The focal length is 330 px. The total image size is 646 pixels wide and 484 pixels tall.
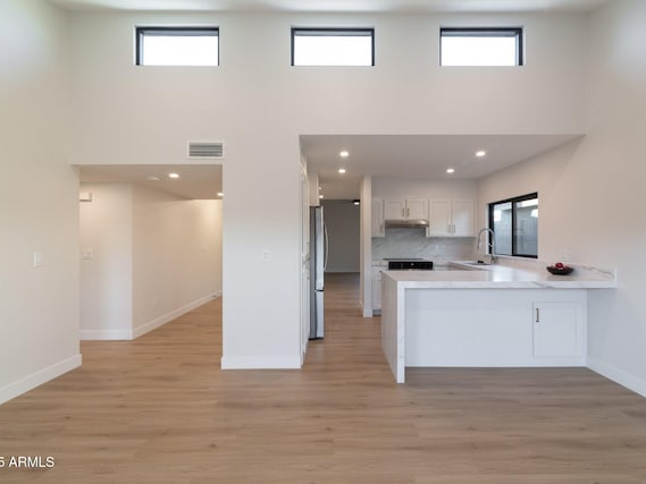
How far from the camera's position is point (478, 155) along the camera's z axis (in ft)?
13.9

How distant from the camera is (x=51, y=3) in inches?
131

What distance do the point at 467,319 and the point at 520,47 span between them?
2.88m

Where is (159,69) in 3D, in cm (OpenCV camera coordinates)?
(-164, -174, 344)

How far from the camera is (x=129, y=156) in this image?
346 centimetres

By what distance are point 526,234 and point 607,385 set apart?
2.34 m

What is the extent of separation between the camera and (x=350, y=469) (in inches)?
74.5

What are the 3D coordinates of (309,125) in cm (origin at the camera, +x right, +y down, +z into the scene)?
(-13, -119, 341)

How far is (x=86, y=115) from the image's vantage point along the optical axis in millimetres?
3469

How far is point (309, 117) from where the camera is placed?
340 centimetres

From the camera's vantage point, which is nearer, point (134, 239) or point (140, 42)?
point (140, 42)

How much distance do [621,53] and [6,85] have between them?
5.33m

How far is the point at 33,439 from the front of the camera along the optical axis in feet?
7.51

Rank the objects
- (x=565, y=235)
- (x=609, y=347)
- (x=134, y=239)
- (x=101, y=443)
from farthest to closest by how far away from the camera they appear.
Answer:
(x=134, y=239)
(x=565, y=235)
(x=609, y=347)
(x=101, y=443)

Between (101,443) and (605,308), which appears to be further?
(605,308)

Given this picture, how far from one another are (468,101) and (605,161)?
4.62 feet

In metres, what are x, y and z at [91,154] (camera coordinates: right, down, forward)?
(-2.34, -0.89, 3.48)

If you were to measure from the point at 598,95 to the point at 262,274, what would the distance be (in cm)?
372

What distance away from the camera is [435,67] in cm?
335

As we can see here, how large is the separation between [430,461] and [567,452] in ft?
2.82

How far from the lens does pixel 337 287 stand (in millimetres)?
9569

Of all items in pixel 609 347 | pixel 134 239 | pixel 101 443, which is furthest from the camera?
pixel 134 239
